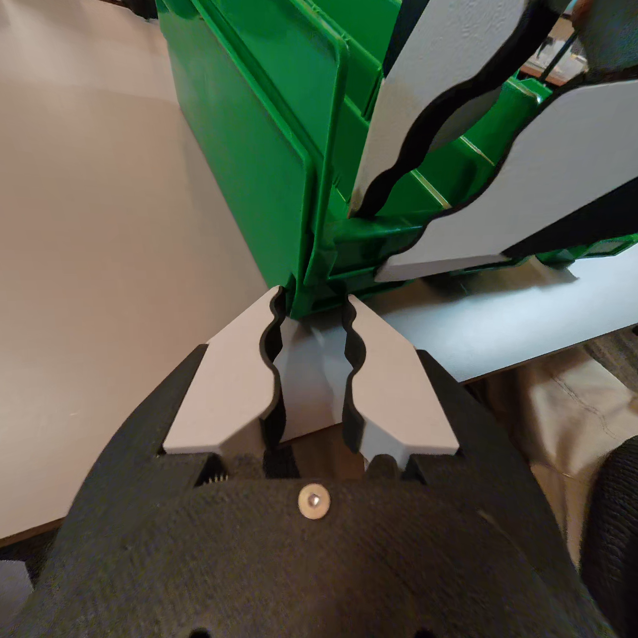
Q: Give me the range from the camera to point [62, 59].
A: Approximately 10.0 in.
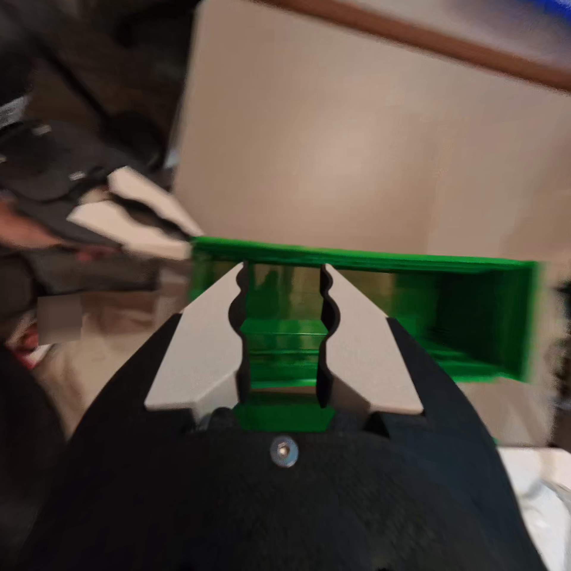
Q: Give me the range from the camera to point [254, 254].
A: Approximately 8.0 in.
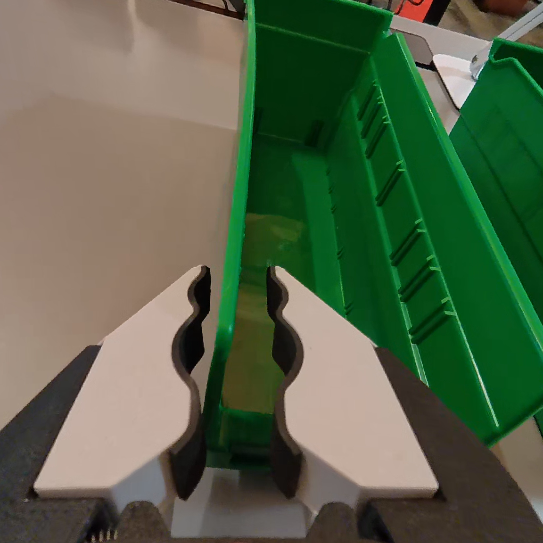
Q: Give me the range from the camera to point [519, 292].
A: Approximately 5.4 in.
